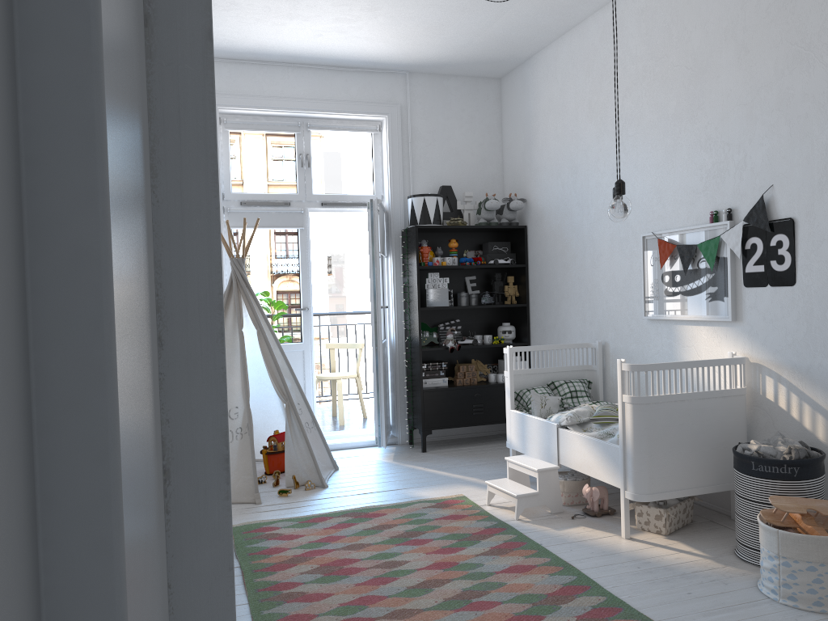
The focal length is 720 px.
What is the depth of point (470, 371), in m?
5.605
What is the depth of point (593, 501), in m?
3.631
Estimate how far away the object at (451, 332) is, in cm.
564.1
